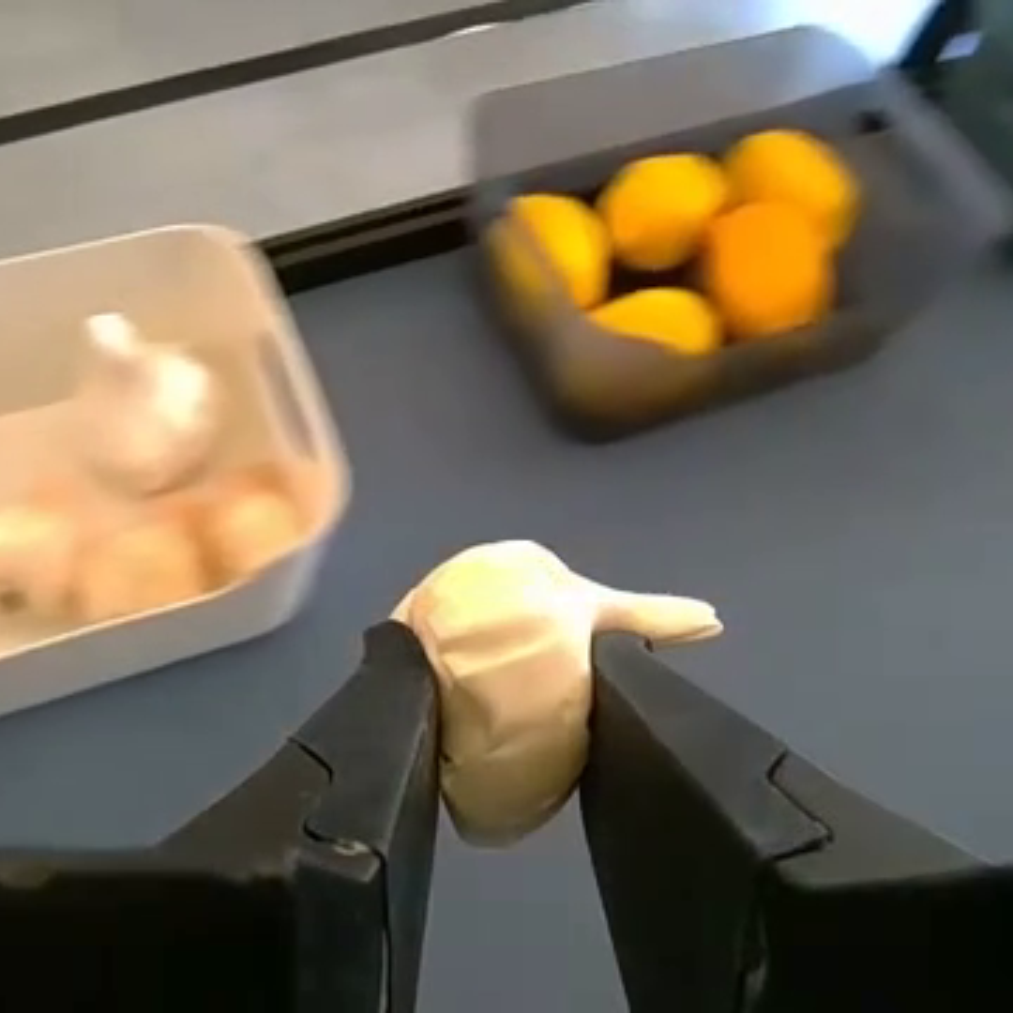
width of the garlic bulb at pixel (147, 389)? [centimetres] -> Roughly 5.6 cm.
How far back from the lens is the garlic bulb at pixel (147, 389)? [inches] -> It's 13.1 in away.
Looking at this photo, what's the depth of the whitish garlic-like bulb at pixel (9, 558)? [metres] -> I'd say 0.298 m.
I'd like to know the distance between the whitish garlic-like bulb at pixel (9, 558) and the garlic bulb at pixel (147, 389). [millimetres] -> Best guess: 78 mm.
